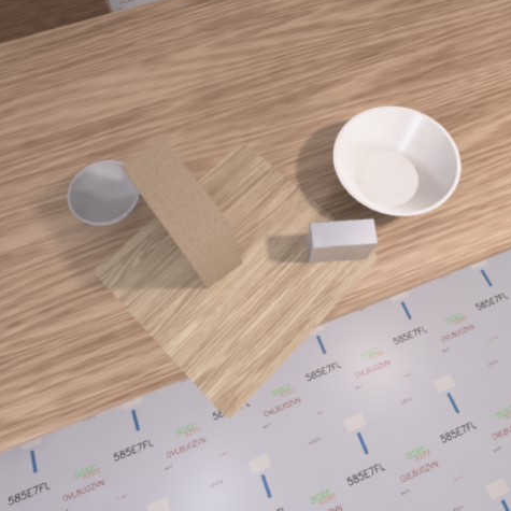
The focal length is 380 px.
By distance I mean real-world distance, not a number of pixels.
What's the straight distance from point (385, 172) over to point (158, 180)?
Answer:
Approximately 30.5 centimeters.
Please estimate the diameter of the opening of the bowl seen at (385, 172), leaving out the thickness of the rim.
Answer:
Approximately 15.0 centimeters.
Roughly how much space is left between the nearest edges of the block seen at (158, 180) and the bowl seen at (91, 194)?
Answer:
Approximately 1.8 centimeters.
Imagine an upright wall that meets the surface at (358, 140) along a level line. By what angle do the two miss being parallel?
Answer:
Approximately 34°.
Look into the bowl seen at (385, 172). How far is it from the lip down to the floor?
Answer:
Approximately 4.7 centimeters.
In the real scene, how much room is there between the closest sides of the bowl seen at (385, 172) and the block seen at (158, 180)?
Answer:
Approximately 14.9 centimeters.
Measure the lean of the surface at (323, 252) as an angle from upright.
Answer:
Approximately 1°.
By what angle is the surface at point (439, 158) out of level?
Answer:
Approximately 56°.
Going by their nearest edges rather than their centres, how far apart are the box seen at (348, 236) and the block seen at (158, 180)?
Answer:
Approximately 8.3 centimeters.
